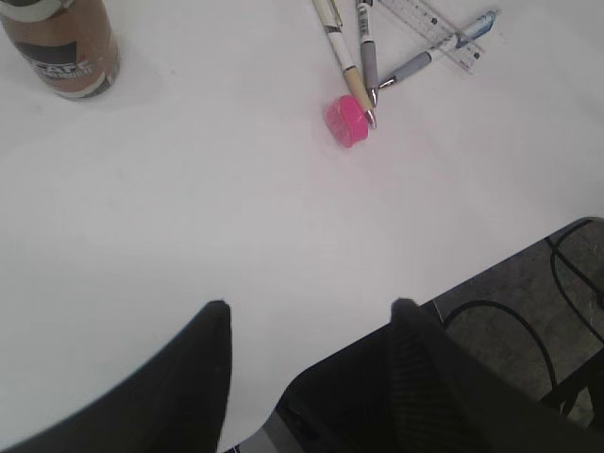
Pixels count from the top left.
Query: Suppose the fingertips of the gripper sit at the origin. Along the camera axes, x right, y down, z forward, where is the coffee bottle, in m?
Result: [-0.135, -0.128, 0.138]
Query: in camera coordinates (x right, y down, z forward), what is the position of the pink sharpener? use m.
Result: [0.032, -0.073, 0.360]
